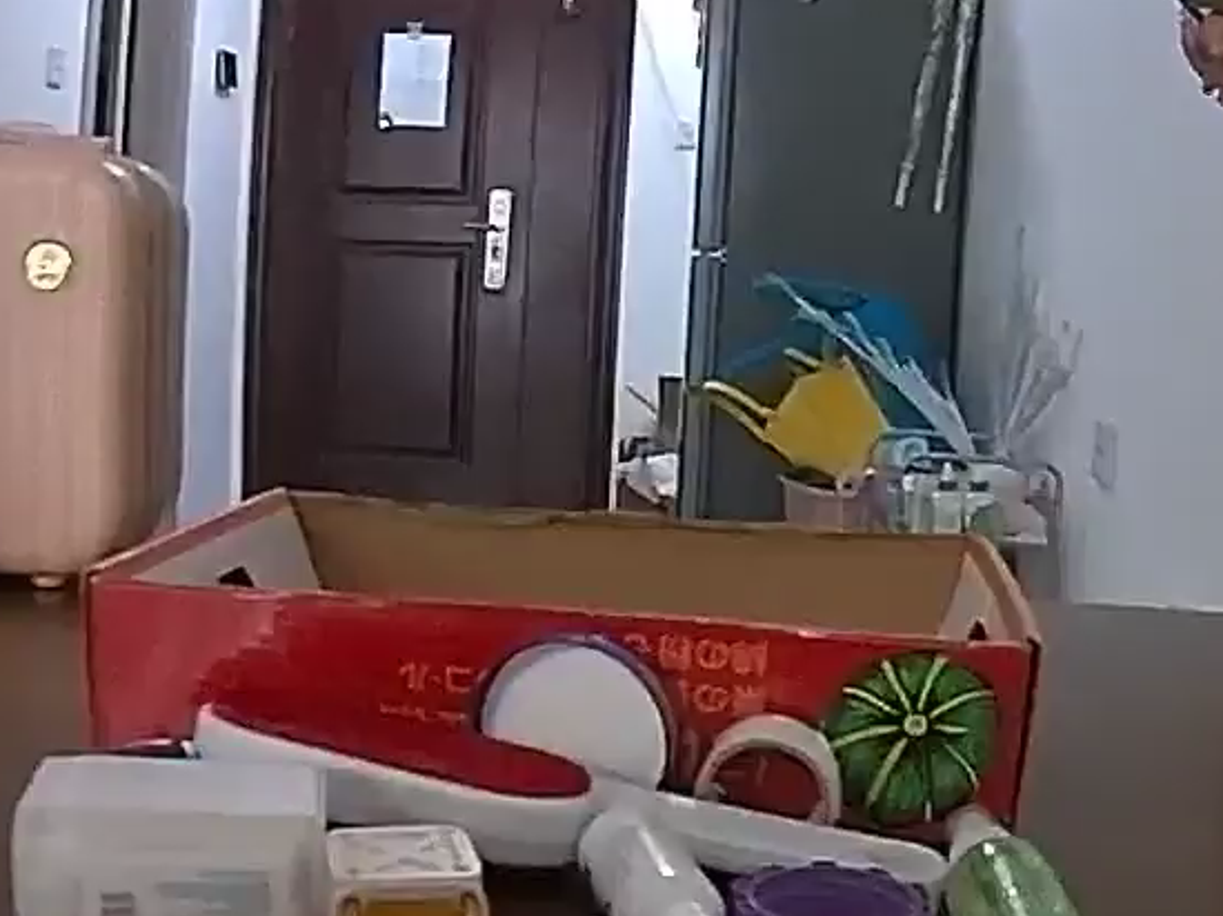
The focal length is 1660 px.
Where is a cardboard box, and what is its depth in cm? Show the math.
Location: (901, 648)
Edge pixels: (84, 627), (1034, 690)
Size in the image = √((1034 - 84)² + (690 - 627)²) = 952 px
True size ≈ 32.7 cm
Distance from the camera = focal length · true size / size in the image = 1660 · 32.7 / 952 = 57.0 cm
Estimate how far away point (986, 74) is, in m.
3.127
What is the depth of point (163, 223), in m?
0.853
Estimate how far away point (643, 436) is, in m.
5.050
